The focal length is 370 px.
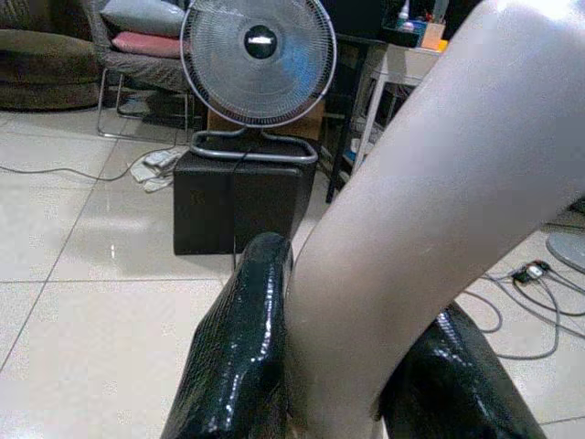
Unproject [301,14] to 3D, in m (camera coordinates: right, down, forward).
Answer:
(0.024, -0.549, 1.011)

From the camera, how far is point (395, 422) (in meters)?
0.063

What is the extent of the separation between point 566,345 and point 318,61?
104.5 cm

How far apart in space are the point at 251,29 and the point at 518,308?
3.698 feet

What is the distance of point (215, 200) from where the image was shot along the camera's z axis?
1028 millimetres

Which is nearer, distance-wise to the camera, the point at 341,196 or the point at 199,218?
the point at 341,196

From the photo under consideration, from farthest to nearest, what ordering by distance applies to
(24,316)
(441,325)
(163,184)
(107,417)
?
(163,184)
(24,316)
(107,417)
(441,325)

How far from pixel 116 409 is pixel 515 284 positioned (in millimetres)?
1209

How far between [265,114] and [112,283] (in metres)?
0.608

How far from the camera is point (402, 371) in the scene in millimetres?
61

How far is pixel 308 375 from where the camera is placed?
65 mm

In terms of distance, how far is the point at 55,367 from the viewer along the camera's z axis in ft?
2.489

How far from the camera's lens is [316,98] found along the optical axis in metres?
1.037

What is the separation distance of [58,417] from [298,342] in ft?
2.731

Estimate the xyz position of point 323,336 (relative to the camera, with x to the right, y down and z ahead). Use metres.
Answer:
(0.005, 0.020, 0.062)

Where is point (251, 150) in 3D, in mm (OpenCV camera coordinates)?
(-119, -188, 1084)

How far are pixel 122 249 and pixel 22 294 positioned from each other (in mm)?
257

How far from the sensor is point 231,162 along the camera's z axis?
103.3cm

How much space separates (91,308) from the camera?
0.885m

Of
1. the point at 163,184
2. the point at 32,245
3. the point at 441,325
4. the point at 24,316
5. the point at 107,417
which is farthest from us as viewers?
the point at 163,184

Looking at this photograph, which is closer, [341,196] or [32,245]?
[341,196]

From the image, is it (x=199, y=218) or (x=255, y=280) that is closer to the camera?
(x=255, y=280)

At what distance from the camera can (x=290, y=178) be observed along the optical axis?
106.0 centimetres
